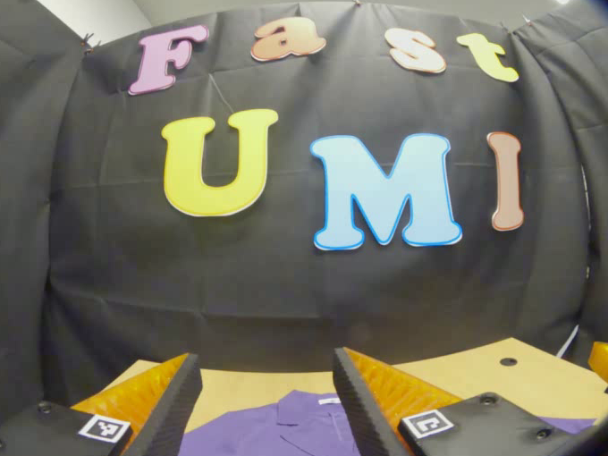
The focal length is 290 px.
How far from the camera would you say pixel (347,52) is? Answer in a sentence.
Pixel (347,52) is at a depth of 78.5 centimetres.
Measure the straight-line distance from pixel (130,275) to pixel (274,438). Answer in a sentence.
Pixel (130,275) and pixel (274,438) are 67.8 centimetres apart.
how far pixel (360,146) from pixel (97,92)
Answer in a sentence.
distance from pixel (360,146) to pixel (97,92) is roughly 110.9 centimetres
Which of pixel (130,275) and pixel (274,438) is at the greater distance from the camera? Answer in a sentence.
Between pixel (130,275) and pixel (274,438), the object deeper in the scene is pixel (130,275).
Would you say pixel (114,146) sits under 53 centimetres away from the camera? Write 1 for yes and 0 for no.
0
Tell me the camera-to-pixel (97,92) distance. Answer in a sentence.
Pixel (97,92) is at a depth of 85.2 centimetres.
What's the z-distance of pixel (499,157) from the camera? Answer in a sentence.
Pixel (499,157) appears at a camera distance of 69.7 centimetres.
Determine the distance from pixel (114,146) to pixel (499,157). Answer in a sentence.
Pixel (114,146) and pixel (499,157) sit about 128.2 centimetres from each other.
